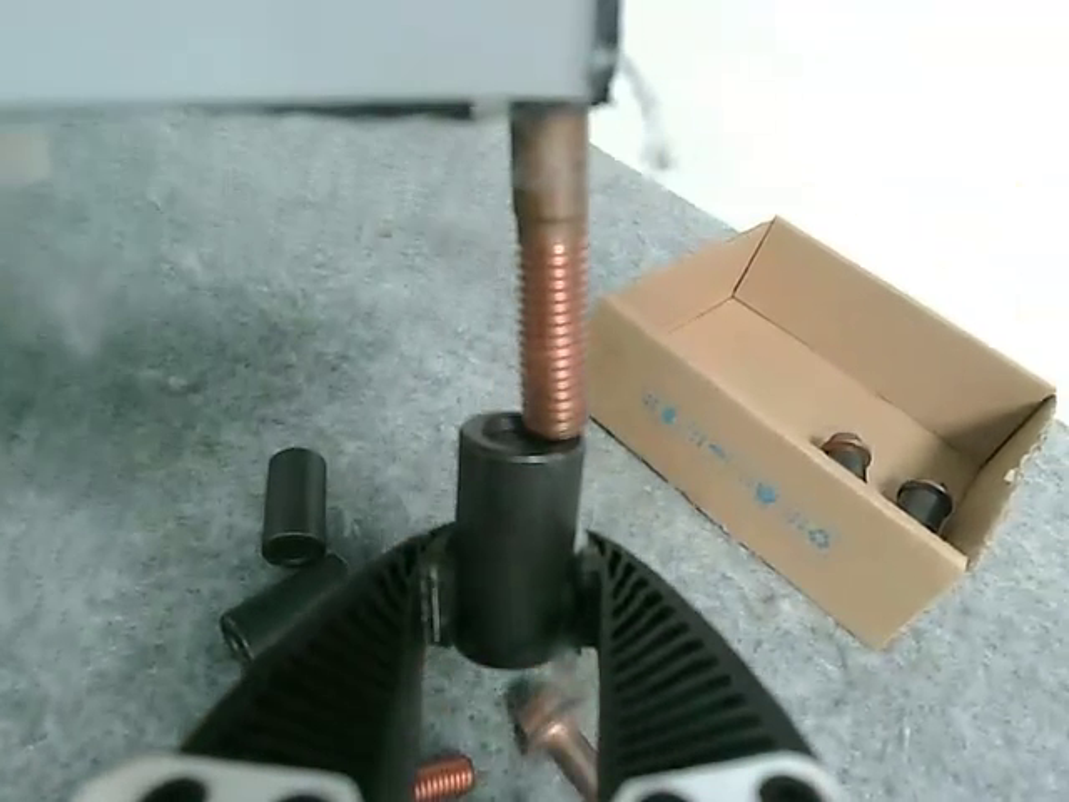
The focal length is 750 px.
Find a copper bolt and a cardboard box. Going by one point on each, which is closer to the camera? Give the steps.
Copper bolt: at (552, 146), depth ≈ 9.2 cm
Cardboard box: at (762, 346), depth ≈ 38.2 cm
Depths: 9.2 < 38.2
Answer: copper bolt
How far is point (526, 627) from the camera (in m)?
0.113
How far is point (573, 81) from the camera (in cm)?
8.8
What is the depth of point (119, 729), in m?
0.181
